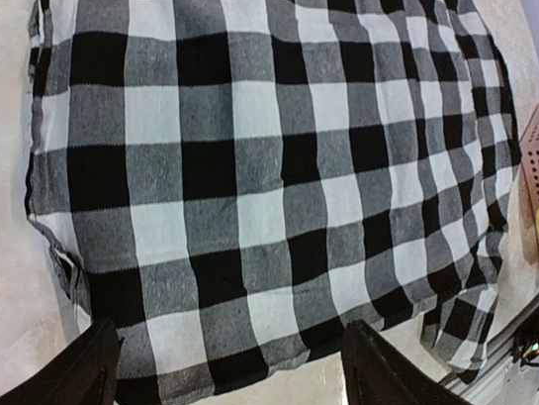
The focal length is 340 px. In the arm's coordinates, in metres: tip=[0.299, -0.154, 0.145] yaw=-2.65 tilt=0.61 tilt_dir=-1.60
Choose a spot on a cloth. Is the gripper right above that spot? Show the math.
Cloth: pixel (274, 161)
Spot straight below the gripper: (166, 263)
Error right in the image ≈ 0.077 m
Error up in the image ≈ 0.070 m
Image right, in the arm's axes = (cos(yaw), sin(yaw)) = (cos(-2.65), sin(-2.65)) = (-0.882, -0.472)
Image up, in the arm's axes = (-sin(yaw), cos(yaw)) = (0.472, -0.882)
Move = error right · image right + error up · image up = 0.077 · (-0.882, -0.472) + 0.070 · (0.472, -0.882) = (-0.035, -0.098) m
Goal = tip + move = (0.299, -0.154) + (-0.035, -0.098) = (0.264, -0.252) m
Distance to move = √((-0.035)² + (-0.098)²) = 0.104 m
Lined up (within 0.02 m)? 0.104 ≥ 0.02, so no
